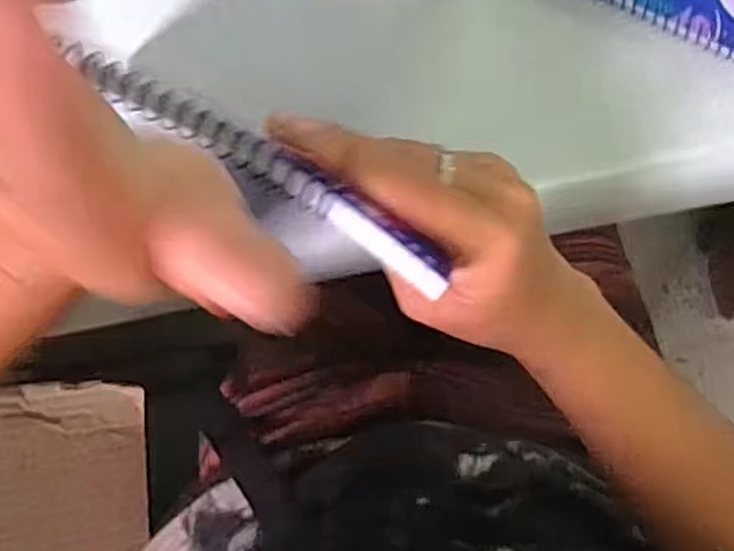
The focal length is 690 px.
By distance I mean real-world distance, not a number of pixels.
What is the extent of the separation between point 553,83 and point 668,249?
2.880ft

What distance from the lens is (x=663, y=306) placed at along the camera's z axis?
1143 millimetres

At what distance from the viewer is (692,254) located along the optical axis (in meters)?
1.125

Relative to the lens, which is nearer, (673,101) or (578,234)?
(673,101)

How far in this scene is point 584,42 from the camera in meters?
0.356

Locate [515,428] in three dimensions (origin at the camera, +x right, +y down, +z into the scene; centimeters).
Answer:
(9.4, 9.4, 42.5)

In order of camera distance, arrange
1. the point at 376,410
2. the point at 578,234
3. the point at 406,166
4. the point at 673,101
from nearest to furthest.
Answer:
the point at 406,166 → the point at 673,101 → the point at 376,410 → the point at 578,234

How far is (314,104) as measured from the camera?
14.46 inches

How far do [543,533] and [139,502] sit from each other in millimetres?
330

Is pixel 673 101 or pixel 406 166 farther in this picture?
pixel 673 101

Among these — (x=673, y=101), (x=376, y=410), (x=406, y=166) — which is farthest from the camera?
(x=376, y=410)

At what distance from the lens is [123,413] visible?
56.3 centimetres

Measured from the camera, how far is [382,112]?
1.201 feet

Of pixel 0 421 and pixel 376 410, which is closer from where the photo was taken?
pixel 376 410

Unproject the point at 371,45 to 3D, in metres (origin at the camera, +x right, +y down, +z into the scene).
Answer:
(0.004, -0.125, 0.368)

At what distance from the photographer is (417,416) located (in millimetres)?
433

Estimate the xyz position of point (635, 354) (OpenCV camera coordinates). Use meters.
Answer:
(0.120, 0.035, 0.297)

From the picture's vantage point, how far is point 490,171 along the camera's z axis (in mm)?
241

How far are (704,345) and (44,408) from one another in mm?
998

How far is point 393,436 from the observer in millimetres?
428

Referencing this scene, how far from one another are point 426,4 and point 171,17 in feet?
0.443

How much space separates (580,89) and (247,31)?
182 mm

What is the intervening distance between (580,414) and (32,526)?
41.4 centimetres
